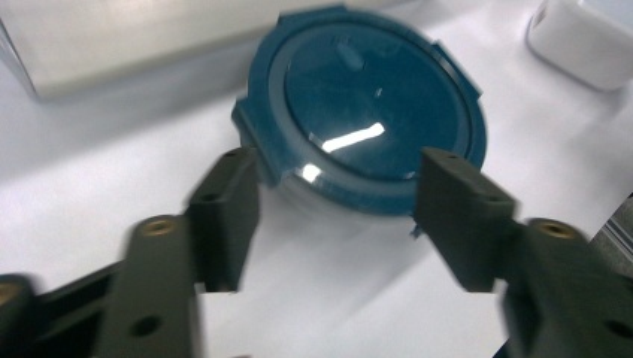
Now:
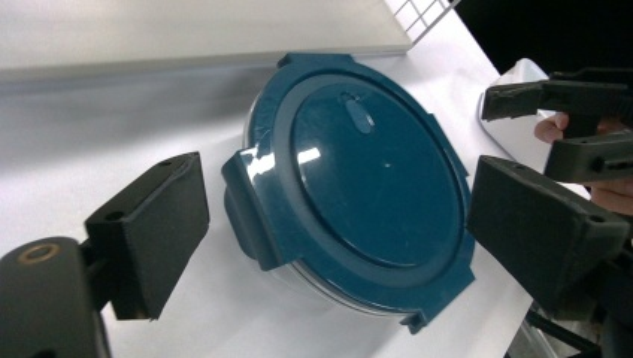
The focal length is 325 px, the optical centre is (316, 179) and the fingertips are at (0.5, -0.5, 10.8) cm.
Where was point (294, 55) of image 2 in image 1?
[287, 17]
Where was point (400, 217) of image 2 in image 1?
[393, 135]
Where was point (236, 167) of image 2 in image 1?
[238, 111]
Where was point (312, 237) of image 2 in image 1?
[302, 157]
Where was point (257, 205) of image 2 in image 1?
[255, 136]
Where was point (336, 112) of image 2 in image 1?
[327, 56]
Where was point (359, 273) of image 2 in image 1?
[348, 184]
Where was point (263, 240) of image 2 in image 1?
[264, 164]
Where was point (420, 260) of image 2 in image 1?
[415, 171]
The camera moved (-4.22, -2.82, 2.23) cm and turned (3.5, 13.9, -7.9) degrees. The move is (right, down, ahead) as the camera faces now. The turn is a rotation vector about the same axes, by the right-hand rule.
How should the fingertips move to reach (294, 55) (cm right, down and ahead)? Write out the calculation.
Match in image 1: (287, 17)
Lens distortion: small
Corrected for the turn = (287, 17) rotated by (-3.5, -13.9, 7.9) degrees = (229, 27)
Parallax in x = 229 − 294 = -65 px
Pixels from centre = 229 − 316 = -87 px
Depth = (focal length × move right − pixels from centre × move ahead) / parallax = (325 × (-4.22) − (-87) × 2.23) / (-65) = (-1371.5 − (-194.01)) / (-65) = -1177.49 / (-65) = 18.1 cm
Right of the camera = (x − centre x) × depth / focal length = (294 − 316) × 18.1 / 325 = -1.2 cm
Down from the camera = (y − centre y) × depth / focal length = (55 − 179) × 18.1 / 325 = -6.9 cm
From the fingertips = (right, down, depth) − fingertips = (-1.2, -6.9, 18.1) − (0.5, -0.5, 10.8) = (-1.7, -6.4, 7.3) cm
Would closing now pinch that exact spot? no
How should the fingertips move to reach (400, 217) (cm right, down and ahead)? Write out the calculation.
Match in image 1: (393, 135)
Lens distortion: small
Corrected for the turn = (393, 135) rotated by (-3.5, -13.9, 7.9) degrees = (317, 161)
Parallax in x = 317 − 400 = -83 px
Pixels from centre = 317 − 316 = 1 px
Depth = (focal length × move right − pixels from centre × move ahead) / parallax = (325 × (-4.22) − 1 × 2.23) / (-83) = (-1371.5 − 2.23) / (-83) = -1373.73 / (-83) = 16.6 cm
Right of the camera = (x − centre x) × depth / focal length = (400 − 316) × 16.6 / 325 = 4.3 cm
Down from the camera = (y − centre y) × depth / focal length = (217 − 179) × 16.6 / 325 = 1.9 cm
From the fingertips = (right, down, depth) − fingertips = (4.3, 1.9, 16.6) − (0.5, -0.5, 10.8) = (3.8, 2.4, 5.8) cm
Would closing now pinch that exact spot? no
